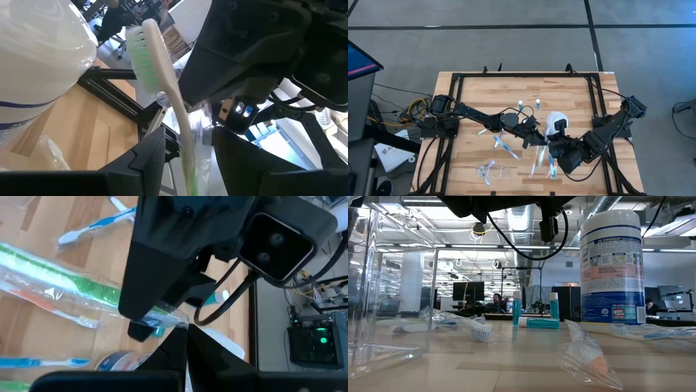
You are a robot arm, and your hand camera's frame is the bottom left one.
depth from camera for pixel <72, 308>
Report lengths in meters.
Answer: Depth: 0.298m.
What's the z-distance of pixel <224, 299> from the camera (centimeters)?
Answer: Close to 40.3cm.
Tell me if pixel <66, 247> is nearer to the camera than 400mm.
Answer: Yep.
